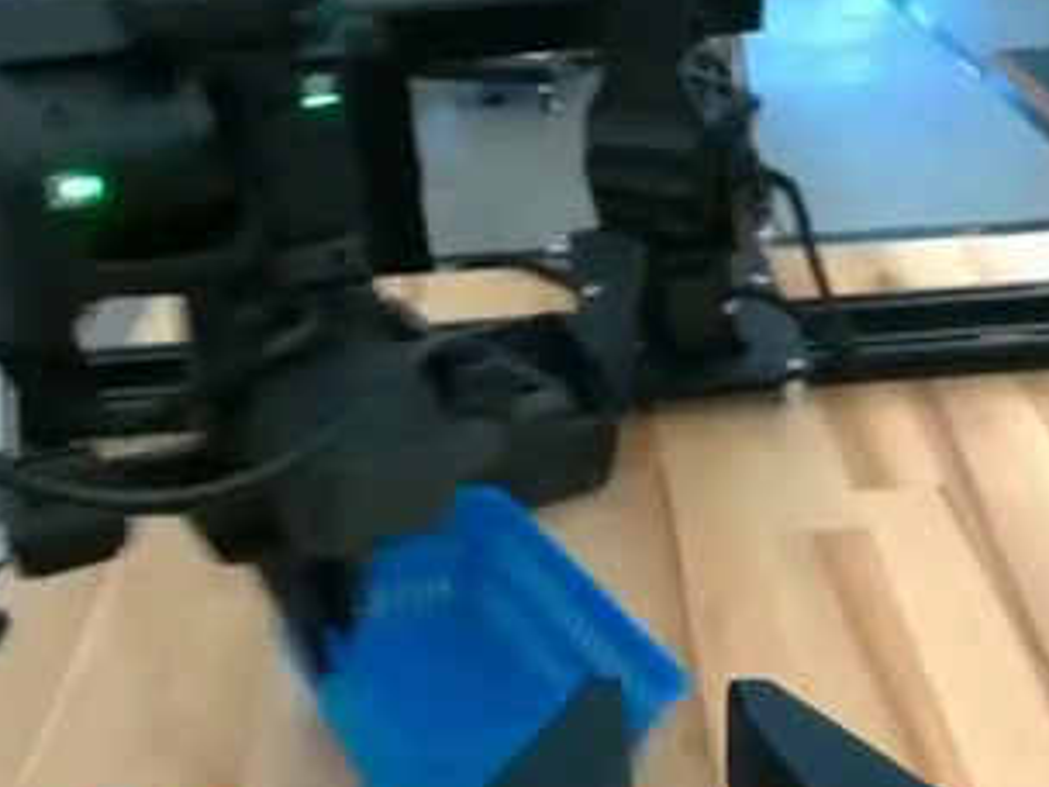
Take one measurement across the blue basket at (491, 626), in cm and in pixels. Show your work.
Physical size ≈ 10.8 cm
Edges: (352, 762), (594, 584)
Apparent size = √((594 − 352)² + (762 − 584)²) = 300 px
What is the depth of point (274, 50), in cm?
29.2
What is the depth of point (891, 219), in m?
2.824
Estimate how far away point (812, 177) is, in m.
3.081
